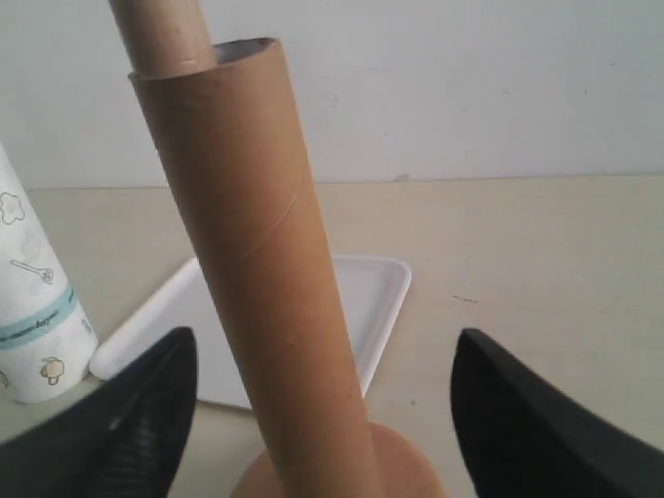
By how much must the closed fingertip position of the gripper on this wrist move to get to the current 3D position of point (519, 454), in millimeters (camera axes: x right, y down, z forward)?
(31, 5, -36)

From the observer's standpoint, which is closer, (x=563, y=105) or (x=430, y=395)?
(x=430, y=395)

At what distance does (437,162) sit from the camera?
634 millimetres

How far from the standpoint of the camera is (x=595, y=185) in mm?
557

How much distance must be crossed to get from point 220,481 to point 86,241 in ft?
1.59

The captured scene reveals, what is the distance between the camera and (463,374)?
0.11 meters

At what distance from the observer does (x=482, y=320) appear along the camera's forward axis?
1.338 feet

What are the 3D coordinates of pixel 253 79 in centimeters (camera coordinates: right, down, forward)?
(-2.3, -4.3, 15.0)

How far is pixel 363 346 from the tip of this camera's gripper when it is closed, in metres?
0.30

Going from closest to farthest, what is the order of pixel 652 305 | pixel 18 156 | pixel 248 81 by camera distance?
pixel 248 81 < pixel 652 305 < pixel 18 156

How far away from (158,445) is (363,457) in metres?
0.16

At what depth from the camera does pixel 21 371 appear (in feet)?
1.40

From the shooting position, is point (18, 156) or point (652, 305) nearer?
point (652, 305)

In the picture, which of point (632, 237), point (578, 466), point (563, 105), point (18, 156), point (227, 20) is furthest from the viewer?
point (18, 156)

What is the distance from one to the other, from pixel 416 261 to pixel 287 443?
1.004 ft

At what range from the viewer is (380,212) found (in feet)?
1.99

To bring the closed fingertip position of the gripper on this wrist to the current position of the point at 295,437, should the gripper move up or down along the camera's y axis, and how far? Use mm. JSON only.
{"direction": "down", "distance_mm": 55}

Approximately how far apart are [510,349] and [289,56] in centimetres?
42.8

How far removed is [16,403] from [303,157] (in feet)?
1.36

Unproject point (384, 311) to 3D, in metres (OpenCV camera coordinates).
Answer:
(0.046, 0.073, 0.440)

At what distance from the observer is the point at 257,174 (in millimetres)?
160

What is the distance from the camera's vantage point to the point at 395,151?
0.65 meters

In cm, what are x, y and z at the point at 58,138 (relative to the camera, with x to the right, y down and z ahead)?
(-45.0, -14.7, 85.4)

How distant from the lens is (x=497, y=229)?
0.52m

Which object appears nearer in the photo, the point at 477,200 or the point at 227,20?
the point at 477,200

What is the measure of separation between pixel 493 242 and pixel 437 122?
0.575ft

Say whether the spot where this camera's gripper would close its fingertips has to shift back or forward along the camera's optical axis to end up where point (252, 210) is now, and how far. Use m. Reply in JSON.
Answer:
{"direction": "forward", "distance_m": 0.045}
